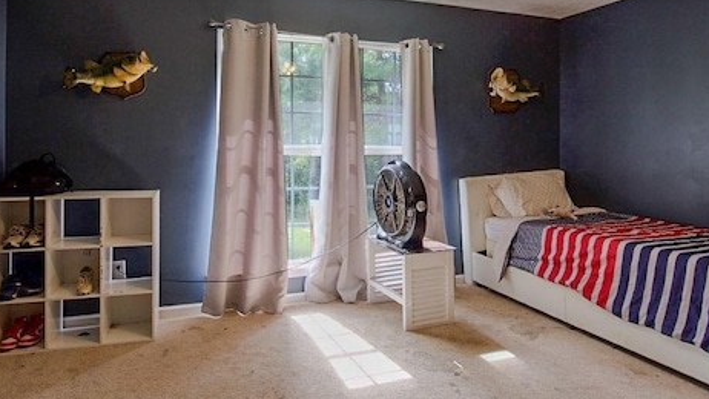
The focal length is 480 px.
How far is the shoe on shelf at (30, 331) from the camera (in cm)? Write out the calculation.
Edges: (40, 313), (27, 348)
Real size ≈ 21.1 cm
Size in the image = √((40 - 27)² + (348 - 313)²) = 37 px
Distance = focal length × real size / size in the image = 480 × 21.1 / 37 = 273.7 cm
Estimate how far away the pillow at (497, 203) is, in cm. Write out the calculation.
Edges: (488, 185), (503, 217)
Real size ≈ 30.0 cm
Size in the image = √((503 - 488)² + (217 - 185)²) = 35 px
Distance = focal length × real size / size in the image = 480 × 30.0 / 35 = 411.4 cm
